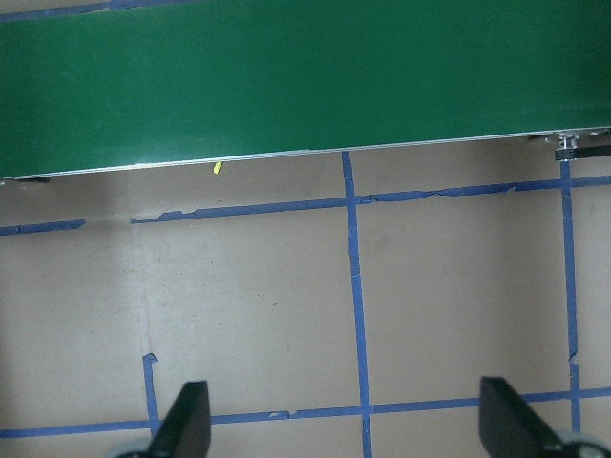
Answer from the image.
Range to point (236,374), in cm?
around 51.5 cm

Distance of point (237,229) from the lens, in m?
around 0.503 m

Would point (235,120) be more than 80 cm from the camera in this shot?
no

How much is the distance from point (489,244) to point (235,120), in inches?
around 12.2 in

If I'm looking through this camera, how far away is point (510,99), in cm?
around 41.5 cm

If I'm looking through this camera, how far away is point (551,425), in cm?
around 51.3 cm

